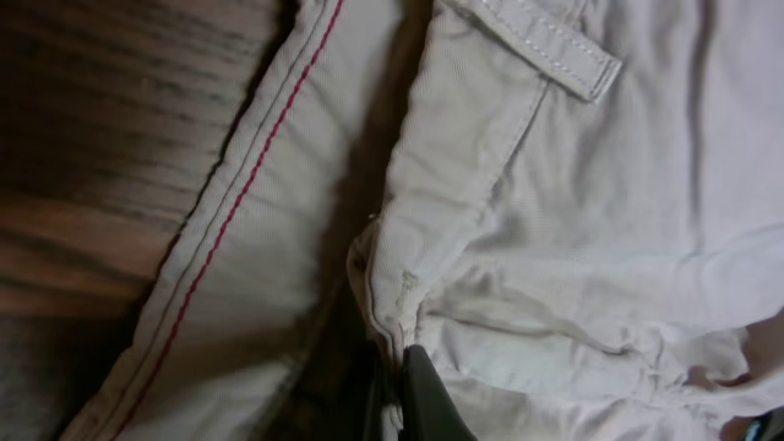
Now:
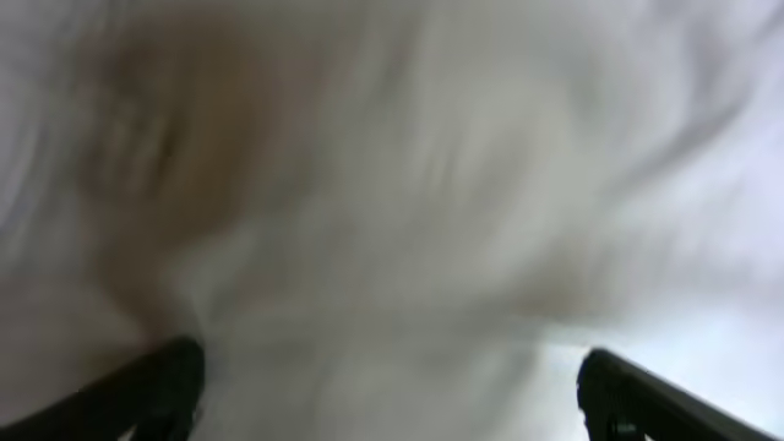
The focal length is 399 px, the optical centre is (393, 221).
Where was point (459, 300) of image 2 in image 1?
out of view
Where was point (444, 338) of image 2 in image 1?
out of view
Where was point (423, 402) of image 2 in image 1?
out of view
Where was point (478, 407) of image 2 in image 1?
out of view
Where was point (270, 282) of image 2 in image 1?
out of view
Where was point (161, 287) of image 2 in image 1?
out of view
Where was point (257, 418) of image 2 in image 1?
out of view
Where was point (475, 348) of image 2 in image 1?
out of view
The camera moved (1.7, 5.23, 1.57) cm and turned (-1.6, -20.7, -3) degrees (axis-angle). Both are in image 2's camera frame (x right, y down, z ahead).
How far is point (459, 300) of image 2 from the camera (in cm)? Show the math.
Same point in image 1: out of view, so can't triangulate
Depth ~ 11.7 cm
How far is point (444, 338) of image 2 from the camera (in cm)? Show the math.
Same point in image 1: out of view, so can't triangulate
Depth ~ 11.9 cm
